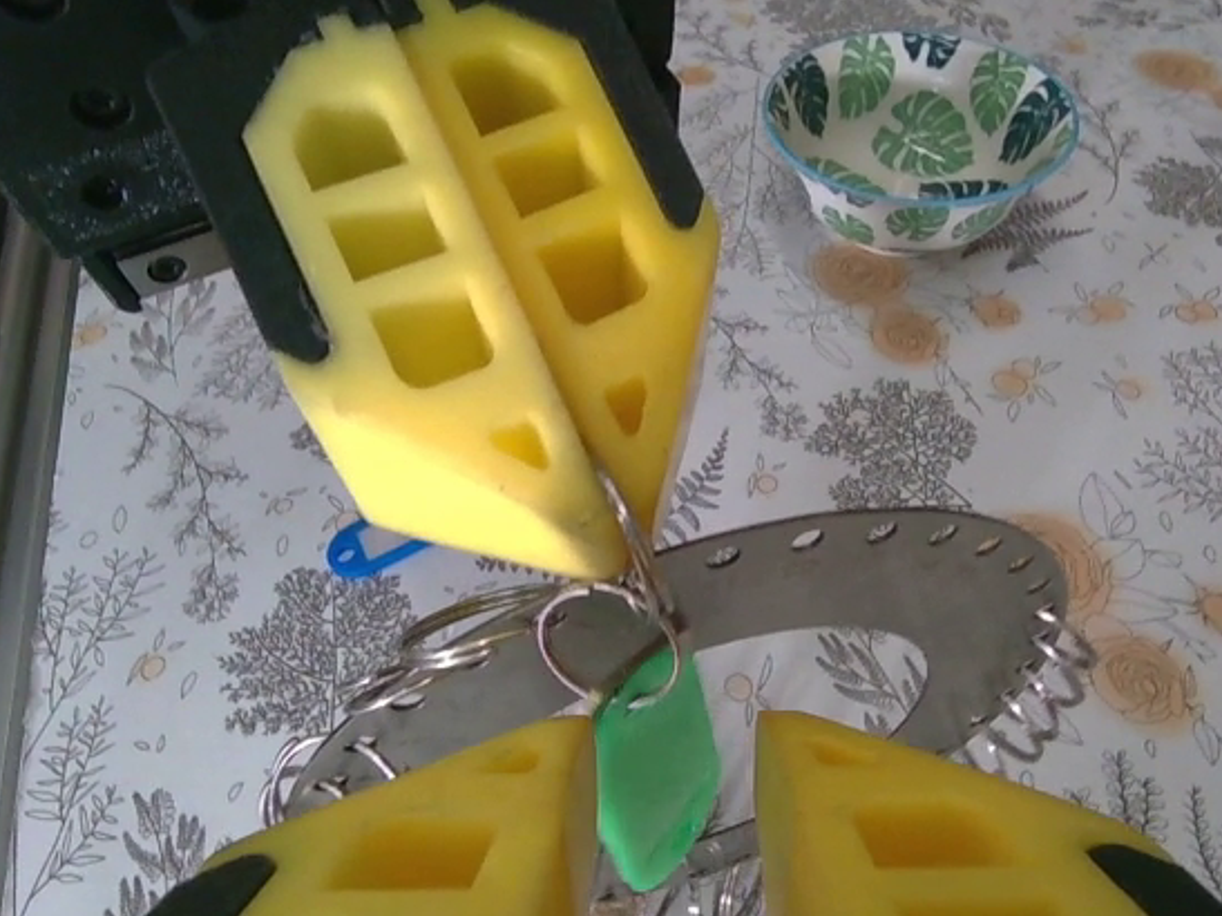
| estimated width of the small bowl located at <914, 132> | 11 centimeters |
